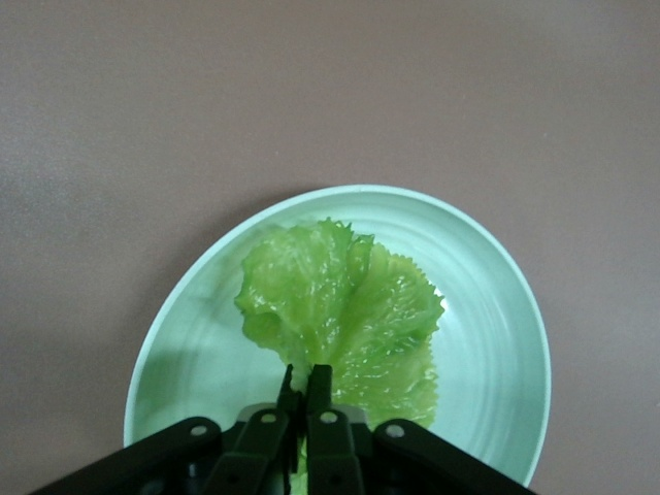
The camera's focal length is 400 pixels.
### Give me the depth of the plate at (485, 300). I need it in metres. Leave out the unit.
0.201

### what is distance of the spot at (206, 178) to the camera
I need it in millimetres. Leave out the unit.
177

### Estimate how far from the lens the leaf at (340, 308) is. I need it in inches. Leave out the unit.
6.1

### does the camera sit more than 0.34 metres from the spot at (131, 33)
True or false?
false

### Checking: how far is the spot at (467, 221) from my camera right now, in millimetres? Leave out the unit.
179

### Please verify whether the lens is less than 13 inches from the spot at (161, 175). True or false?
true

